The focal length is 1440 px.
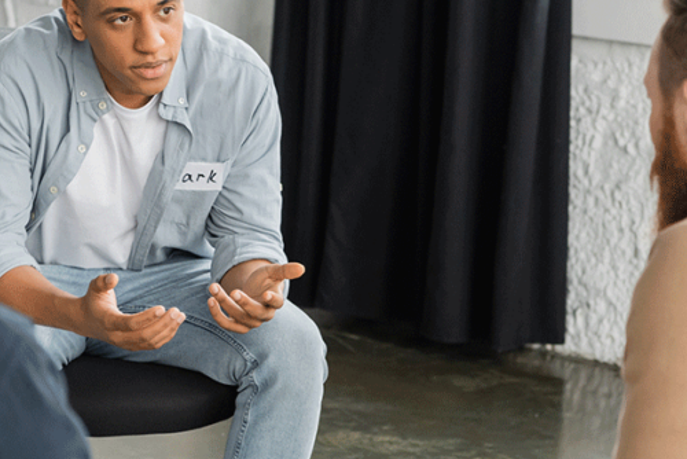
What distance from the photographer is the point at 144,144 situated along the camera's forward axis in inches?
94.4

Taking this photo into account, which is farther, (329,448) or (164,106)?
(329,448)

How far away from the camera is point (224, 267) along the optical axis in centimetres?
236

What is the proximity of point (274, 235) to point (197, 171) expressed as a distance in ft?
0.56

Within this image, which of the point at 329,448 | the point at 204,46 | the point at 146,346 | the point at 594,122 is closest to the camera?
the point at 146,346

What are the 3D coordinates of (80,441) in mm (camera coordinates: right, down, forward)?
(-198, 159, 1088)

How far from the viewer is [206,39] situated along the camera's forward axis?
2452 mm

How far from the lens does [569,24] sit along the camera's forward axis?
3.65 m

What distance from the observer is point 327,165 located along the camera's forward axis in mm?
4047

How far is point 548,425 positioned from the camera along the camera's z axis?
3.41m

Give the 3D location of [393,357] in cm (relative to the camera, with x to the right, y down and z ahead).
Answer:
(13, 34, 386)

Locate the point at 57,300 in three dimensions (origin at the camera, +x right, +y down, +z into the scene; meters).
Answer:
(-0.42, 0.10, 2.10)

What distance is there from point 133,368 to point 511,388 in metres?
1.65

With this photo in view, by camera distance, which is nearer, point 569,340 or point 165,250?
point 165,250

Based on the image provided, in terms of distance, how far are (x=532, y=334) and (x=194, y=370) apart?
174 centimetres

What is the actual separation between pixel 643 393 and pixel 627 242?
2.54 metres

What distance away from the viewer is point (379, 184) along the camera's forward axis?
156 inches

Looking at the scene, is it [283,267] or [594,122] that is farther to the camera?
[594,122]

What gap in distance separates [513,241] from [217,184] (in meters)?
1.42

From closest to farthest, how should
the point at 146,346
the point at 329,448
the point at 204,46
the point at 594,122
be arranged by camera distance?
the point at 146,346 → the point at 204,46 → the point at 329,448 → the point at 594,122

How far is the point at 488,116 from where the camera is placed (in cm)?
379

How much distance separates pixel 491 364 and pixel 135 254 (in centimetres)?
163

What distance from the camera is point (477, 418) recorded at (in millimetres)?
3434
